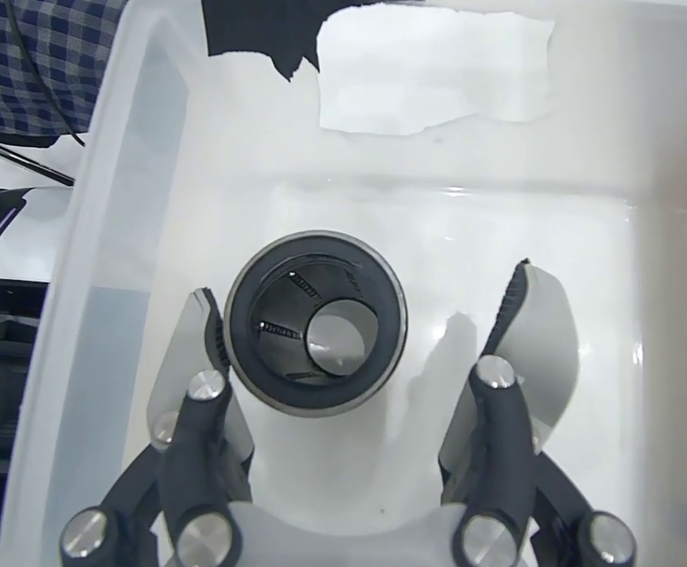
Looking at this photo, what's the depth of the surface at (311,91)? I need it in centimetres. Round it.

About 13 centimetres

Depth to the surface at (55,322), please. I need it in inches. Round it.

About 3 inches

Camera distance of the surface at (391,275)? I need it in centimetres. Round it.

About 10 centimetres

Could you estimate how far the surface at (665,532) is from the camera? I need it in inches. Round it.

About 5 inches

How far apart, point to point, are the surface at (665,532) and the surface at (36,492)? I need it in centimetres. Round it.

About 20 centimetres

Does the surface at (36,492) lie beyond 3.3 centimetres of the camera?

Yes

